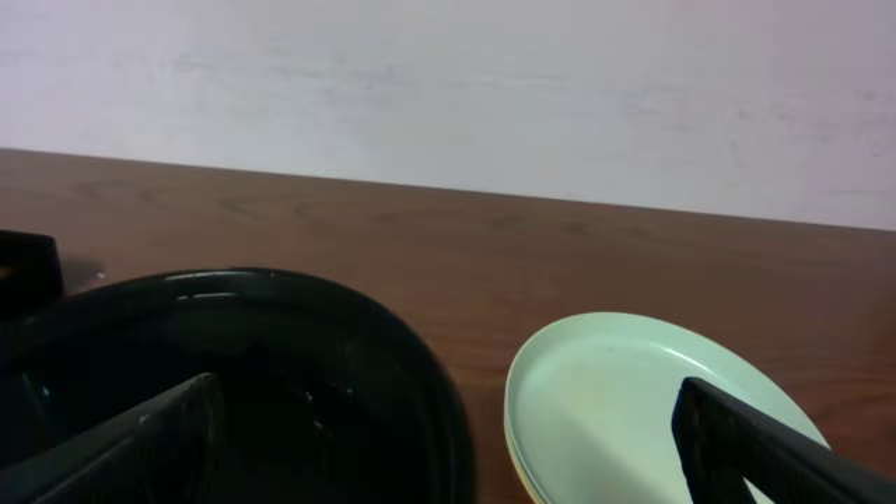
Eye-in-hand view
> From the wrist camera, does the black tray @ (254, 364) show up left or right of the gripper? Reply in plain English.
Relative to my fingers, the black tray @ (254, 364) is on my left.
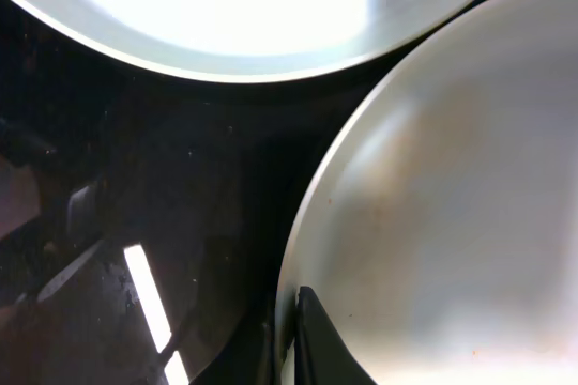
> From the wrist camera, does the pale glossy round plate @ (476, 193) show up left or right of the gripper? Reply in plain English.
Relative to my fingers, the pale glossy round plate @ (476, 193) is on my right.
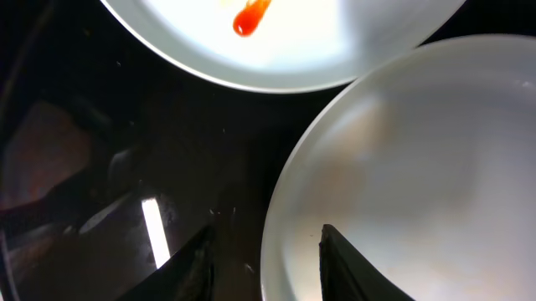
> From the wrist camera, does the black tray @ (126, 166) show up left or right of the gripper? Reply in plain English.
Relative to my fingers, the black tray @ (126, 166) is on my left.
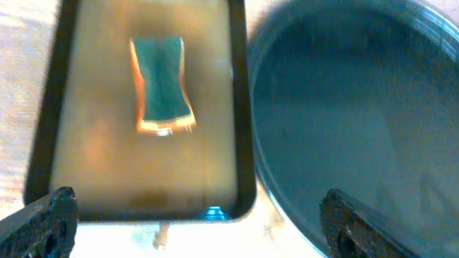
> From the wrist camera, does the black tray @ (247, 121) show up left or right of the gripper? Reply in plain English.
Relative to my fingers, the black tray @ (247, 121) is on my right.
